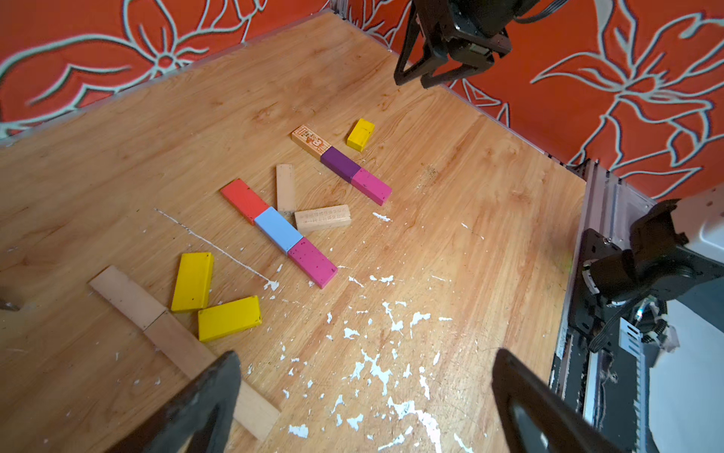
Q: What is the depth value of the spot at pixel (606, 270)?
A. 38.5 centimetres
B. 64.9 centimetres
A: A
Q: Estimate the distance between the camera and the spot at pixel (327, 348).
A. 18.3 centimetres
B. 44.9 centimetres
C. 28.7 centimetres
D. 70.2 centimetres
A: C
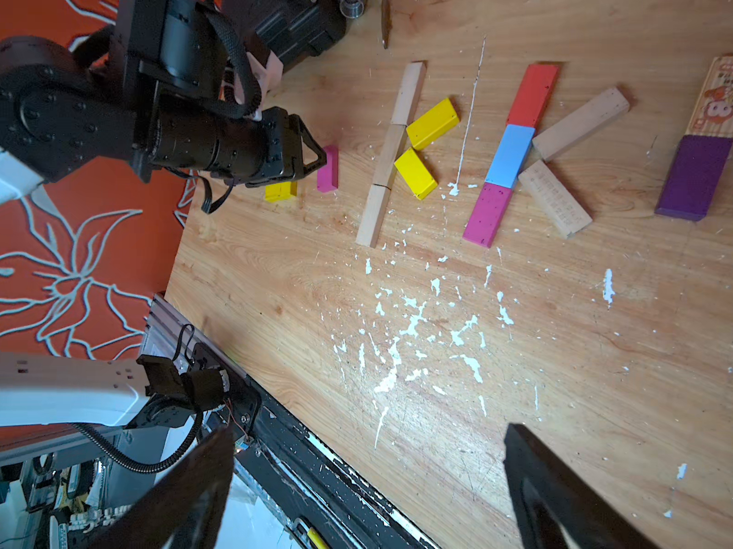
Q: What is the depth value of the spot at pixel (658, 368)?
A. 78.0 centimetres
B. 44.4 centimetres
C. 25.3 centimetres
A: C
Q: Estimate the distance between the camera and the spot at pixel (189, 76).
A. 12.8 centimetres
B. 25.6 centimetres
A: B
